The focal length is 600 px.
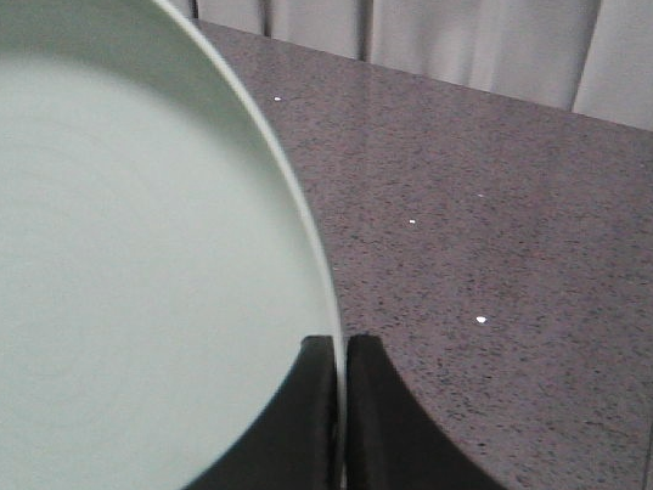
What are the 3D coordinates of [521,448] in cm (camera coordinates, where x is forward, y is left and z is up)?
(32.0, -10.3, -10.7)

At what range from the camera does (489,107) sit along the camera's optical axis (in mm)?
628

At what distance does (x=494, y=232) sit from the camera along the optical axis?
46.5 centimetres

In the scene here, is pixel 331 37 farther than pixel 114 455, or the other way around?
pixel 331 37

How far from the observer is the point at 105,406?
0.502 ft

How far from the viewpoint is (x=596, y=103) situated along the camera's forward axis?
0.608m

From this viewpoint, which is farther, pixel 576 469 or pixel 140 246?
pixel 576 469

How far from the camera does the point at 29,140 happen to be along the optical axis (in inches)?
5.87

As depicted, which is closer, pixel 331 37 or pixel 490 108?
pixel 490 108

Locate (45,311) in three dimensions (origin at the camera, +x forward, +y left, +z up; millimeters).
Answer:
(155, 71, -17)

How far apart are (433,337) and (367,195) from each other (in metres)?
0.164

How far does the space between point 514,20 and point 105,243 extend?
56.3 cm

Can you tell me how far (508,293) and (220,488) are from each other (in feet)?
1.214

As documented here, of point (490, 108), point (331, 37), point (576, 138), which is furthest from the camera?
point (331, 37)

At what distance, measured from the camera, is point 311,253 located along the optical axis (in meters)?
0.123

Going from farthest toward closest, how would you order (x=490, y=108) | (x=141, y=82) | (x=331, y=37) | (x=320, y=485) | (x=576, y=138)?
1. (x=331, y=37)
2. (x=490, y=108)
3. (x=576, y=138)
4. (x=141, y=82)
5. (x=320, y=485)

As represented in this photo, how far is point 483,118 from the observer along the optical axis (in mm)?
609

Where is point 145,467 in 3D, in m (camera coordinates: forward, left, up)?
(0.151, 0.044, -0.054)

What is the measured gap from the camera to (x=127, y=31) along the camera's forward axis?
13.4cm

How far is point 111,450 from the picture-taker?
0.153 metres

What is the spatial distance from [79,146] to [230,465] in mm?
100

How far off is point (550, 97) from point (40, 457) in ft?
1.977

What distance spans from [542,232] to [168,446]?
1.258 ft
